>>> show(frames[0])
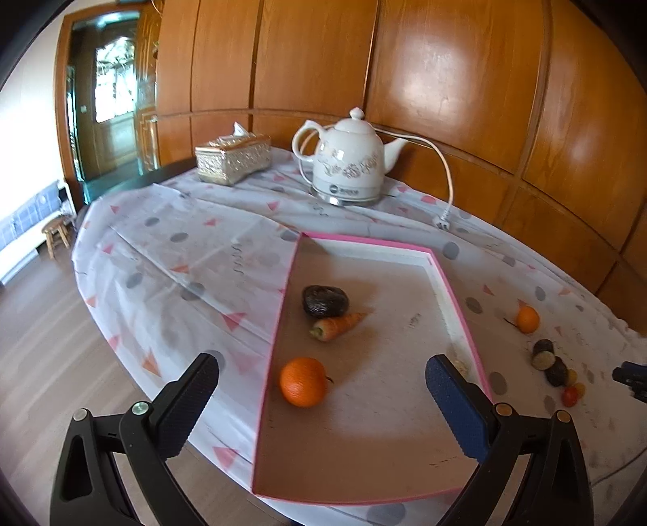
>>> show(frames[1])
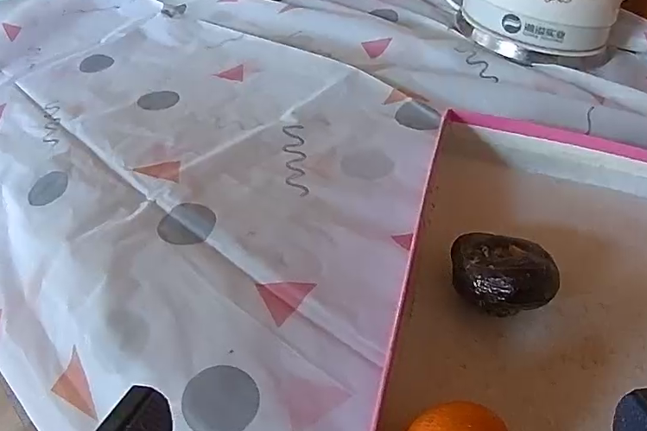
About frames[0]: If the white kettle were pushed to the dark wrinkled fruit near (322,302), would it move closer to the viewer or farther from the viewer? closer
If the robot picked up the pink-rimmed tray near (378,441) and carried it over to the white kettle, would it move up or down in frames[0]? up
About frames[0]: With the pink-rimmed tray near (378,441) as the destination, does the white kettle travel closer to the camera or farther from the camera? closer
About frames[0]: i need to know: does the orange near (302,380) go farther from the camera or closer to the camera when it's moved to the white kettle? farther
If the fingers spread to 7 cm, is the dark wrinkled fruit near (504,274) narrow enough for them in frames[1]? yes
